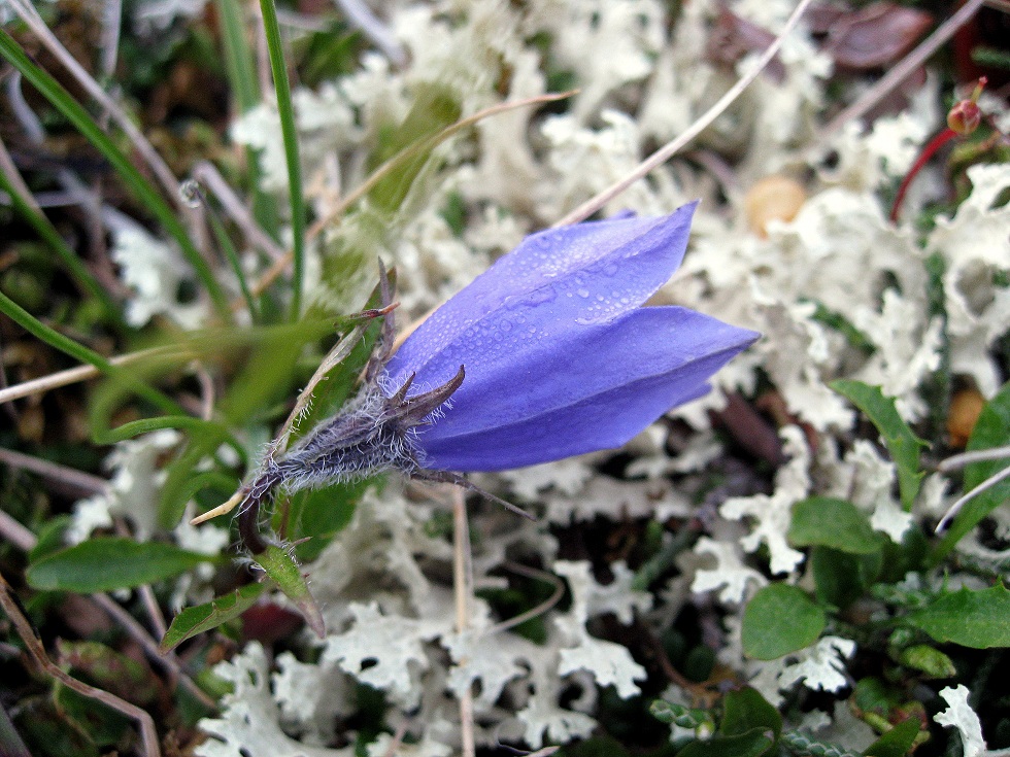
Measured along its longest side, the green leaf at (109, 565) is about 15 mm.
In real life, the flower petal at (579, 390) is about 25 mm long.
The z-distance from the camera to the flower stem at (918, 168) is 104 mm.
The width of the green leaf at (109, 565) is 4 mm.
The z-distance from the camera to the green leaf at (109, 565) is 89 mm.
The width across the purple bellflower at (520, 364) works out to 14 mm.
